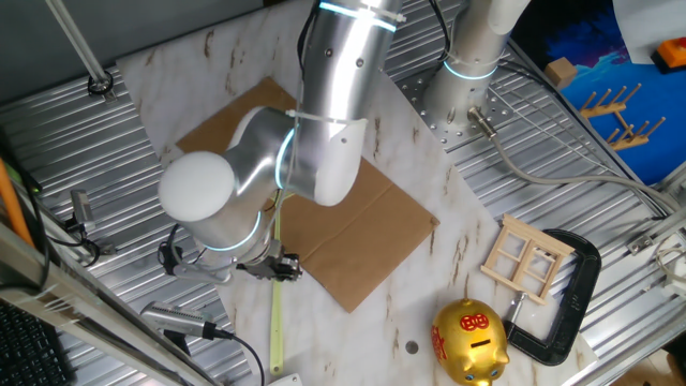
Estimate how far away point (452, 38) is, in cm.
102.8
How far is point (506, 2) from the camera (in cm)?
88.0
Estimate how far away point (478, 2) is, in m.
0.914
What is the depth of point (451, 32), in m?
1.029
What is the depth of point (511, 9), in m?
0.907
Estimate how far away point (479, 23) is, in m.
0.950
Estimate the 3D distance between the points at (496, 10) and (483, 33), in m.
0.074
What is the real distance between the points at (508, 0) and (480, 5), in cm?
5.5
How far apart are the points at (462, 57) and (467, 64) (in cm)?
2.1
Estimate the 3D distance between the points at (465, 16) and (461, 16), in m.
0.019
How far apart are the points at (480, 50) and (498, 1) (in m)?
0.137
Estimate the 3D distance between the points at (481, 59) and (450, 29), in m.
0.091
